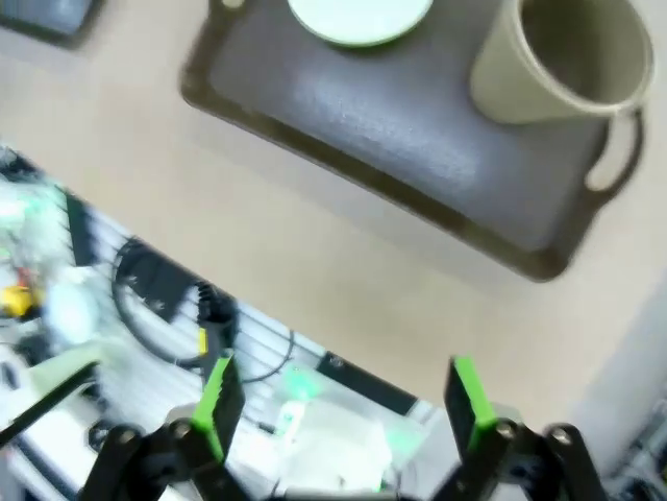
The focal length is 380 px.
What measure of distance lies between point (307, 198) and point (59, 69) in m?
0.371

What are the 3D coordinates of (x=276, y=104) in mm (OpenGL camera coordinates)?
(-55, 138, -317)

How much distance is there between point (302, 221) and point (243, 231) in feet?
0.198

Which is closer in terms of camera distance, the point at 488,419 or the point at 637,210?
the point at 488,419

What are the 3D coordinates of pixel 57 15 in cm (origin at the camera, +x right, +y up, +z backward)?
(-36.2, 31.4, -31.2)

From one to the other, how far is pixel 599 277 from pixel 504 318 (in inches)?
4.19

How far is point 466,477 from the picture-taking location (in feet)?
0.242

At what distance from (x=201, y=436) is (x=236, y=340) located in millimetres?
488

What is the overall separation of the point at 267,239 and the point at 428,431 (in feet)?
1.295

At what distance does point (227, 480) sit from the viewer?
2.89 inches

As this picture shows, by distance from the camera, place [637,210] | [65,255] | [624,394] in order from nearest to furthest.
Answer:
[637,210] < [65,255] < [624,394]

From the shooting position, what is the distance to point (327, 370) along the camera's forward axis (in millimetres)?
522

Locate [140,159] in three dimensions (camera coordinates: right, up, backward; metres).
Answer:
(-0.210, 0.106, -0.354)

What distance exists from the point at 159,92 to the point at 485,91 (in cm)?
30.7

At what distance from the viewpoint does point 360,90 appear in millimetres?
303

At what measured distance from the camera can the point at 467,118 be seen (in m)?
0.295

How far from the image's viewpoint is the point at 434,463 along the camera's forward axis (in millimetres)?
557

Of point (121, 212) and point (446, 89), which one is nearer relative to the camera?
point (446, 89)

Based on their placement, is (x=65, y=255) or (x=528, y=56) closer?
(x=528, y=56)

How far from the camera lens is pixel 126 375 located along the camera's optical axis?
616mm

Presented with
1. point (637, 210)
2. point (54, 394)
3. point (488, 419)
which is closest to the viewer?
point (488, 419)

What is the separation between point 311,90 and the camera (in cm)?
31.0

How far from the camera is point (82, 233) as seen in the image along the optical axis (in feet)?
1.791
